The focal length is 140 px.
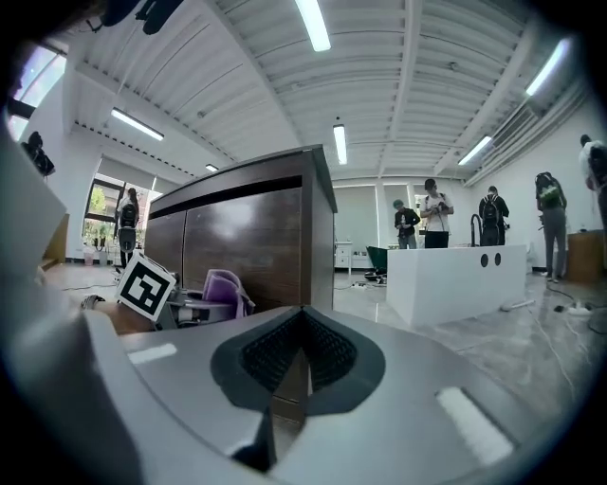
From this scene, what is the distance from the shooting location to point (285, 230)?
0.834 ft

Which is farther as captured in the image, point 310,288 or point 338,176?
point 338,176

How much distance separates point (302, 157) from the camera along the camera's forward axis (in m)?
0.256

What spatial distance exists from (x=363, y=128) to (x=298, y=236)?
3219mm

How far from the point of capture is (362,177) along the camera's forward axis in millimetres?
4059

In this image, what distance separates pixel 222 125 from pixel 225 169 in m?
3.098

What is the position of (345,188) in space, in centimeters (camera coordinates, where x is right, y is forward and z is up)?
(130.9, 431.7, 152.6)

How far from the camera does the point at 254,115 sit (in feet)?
6.720

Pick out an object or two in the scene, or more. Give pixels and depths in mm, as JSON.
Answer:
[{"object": "cloth", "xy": [225, 288], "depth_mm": 225}]

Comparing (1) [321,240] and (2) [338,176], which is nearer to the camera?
(1) [321,240]

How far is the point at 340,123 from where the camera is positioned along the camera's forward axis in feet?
7.434

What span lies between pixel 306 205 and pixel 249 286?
193 mm

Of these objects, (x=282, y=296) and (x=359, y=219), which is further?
(x=359, y=219)

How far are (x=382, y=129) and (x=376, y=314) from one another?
126.27 inches

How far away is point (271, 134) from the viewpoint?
260.9 centimetres

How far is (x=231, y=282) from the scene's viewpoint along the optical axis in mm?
228

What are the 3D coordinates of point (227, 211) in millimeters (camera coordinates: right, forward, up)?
(-177, 304, 58)

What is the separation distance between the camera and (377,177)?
12.859 feet
